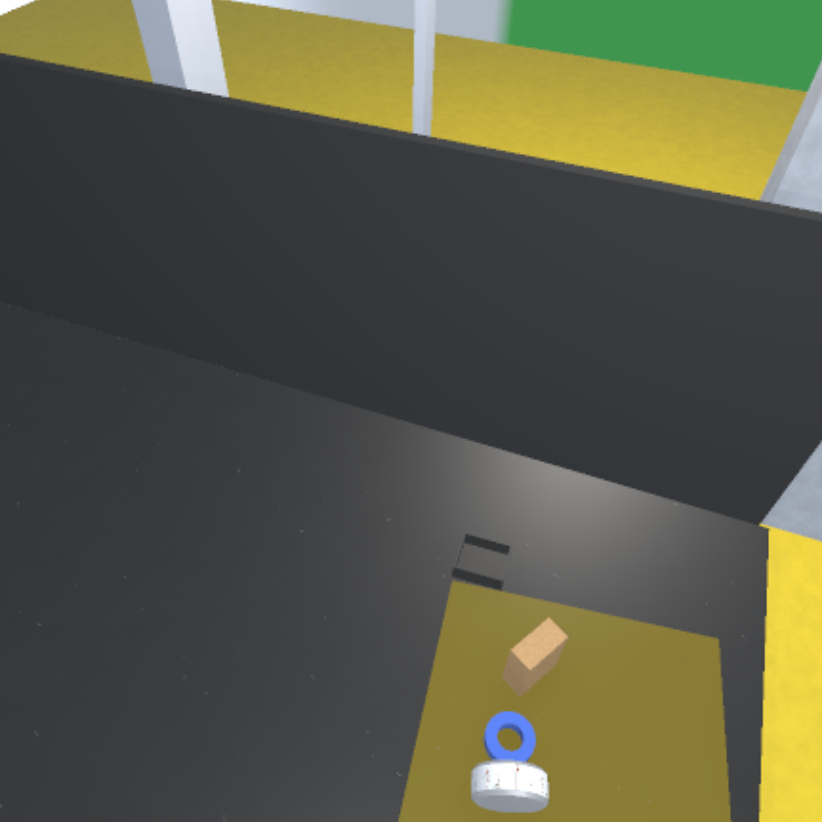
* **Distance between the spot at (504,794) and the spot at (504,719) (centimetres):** 12 cm
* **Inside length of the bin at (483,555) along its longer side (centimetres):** 7 cm
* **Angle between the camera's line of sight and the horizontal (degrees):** 47 degrees
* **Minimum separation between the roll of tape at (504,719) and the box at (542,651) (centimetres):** 3 cm
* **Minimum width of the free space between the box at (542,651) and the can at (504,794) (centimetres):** 10 cm
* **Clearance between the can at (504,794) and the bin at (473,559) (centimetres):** 25 cm
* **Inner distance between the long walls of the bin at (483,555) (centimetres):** 6 cm
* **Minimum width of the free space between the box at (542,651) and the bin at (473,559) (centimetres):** 9 cm
